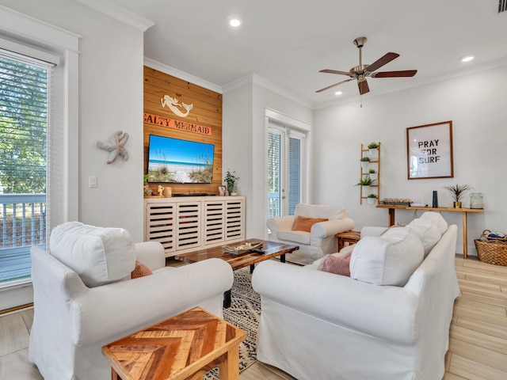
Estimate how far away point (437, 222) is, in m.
2.123
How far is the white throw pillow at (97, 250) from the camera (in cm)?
113.8
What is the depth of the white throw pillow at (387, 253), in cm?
121.0
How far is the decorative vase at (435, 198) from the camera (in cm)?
427.0
